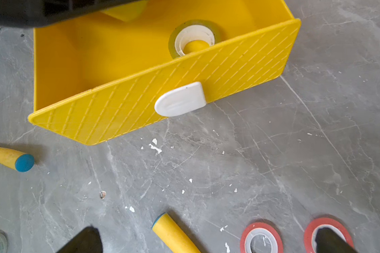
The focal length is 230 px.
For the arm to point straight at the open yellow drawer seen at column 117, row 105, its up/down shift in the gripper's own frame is 0.020 metres up.
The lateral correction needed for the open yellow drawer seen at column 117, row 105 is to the left.
